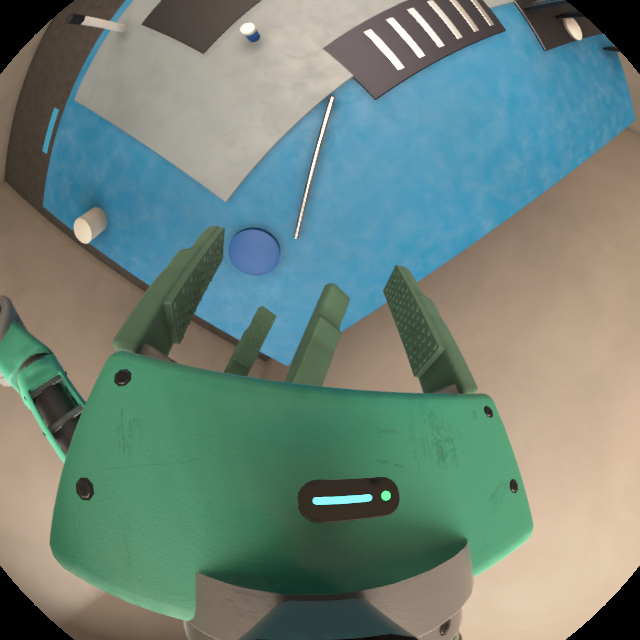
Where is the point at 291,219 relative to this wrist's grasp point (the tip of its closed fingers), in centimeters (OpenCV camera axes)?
(-4.9, -15.7, 29.5)

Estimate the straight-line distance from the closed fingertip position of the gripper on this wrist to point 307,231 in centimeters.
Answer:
34.4

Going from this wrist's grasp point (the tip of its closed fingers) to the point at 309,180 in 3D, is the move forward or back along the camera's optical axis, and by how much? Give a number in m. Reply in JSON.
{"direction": "forward", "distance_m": 0.229}

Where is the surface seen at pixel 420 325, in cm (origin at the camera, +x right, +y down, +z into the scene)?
(4.9, 0.3, 11.1)

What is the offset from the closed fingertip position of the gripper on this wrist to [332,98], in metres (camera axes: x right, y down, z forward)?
(0.025, -0.309, 0.126)

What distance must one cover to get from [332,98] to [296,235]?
264mm

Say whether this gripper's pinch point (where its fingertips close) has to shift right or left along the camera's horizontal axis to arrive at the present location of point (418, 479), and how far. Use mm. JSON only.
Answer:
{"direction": "right", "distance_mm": 26}

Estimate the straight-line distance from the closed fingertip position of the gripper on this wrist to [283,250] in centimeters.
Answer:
36.7

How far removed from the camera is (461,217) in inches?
16.74

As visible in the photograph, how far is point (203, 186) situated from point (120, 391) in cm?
46.5

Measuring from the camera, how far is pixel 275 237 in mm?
463

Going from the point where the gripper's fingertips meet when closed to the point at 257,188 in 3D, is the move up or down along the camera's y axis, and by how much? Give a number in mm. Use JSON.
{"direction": "up", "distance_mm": 203}

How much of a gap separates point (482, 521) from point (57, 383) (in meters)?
0.34

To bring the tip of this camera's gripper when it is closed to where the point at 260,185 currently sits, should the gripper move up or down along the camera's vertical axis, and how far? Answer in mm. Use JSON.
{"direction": "up", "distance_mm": 207}

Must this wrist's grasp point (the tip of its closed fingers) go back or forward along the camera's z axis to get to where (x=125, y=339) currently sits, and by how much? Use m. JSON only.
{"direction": "back", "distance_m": 0.086}

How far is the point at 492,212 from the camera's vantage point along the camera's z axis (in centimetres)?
40.8

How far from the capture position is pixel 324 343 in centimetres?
16.7

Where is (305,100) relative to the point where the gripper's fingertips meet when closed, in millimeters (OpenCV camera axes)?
(-17, -312, 132)

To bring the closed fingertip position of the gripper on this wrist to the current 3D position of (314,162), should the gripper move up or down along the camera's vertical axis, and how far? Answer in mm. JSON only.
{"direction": "up", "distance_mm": 228}

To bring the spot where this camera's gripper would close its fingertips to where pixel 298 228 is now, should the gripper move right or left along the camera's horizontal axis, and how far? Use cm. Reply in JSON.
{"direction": "left", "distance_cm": 3.5}
